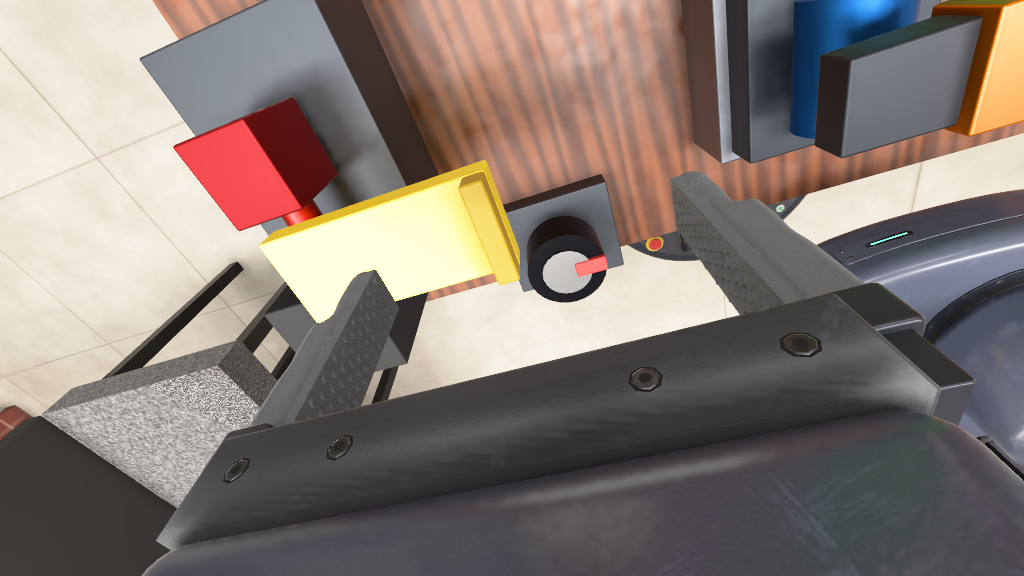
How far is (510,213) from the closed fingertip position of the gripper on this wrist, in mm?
364

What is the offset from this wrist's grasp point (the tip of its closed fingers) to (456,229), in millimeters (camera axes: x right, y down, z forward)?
(-39, -23, 112)

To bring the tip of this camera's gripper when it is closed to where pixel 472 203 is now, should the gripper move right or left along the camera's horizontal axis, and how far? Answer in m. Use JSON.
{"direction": "left", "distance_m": 0.026}

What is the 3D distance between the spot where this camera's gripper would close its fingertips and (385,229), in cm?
14.2

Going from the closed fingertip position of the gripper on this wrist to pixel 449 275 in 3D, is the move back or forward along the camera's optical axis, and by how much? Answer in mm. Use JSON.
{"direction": "forward", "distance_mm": 132}

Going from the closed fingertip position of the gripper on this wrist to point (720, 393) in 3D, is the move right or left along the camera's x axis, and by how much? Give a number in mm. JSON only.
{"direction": "right", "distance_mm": 24}

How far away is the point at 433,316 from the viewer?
1.625m

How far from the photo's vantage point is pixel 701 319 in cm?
162.6

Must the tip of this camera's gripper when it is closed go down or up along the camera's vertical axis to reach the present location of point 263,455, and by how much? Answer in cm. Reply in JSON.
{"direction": "down", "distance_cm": 4.4}

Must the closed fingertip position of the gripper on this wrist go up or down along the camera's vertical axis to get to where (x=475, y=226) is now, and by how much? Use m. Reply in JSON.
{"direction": "up", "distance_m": 0.022}

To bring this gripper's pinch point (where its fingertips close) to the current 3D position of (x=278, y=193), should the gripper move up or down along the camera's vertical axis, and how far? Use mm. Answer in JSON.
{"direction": "up", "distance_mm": 56}

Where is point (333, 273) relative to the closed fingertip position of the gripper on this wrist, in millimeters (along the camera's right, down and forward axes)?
(-126, 5, 131)

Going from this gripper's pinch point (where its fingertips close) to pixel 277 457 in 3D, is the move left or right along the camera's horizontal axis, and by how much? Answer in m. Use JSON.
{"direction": "left", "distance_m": 0.044}

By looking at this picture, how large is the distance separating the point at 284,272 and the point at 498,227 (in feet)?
0.509

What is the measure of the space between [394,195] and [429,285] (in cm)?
6.5

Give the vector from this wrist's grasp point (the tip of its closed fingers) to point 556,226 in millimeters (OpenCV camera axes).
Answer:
(47, -55, 315)

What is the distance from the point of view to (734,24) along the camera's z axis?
1.128ft

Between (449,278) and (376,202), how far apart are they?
2.69 inches

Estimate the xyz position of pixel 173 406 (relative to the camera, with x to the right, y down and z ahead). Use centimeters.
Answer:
(-73.5, 25.7, 90.7)

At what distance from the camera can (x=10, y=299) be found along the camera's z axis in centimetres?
159.0
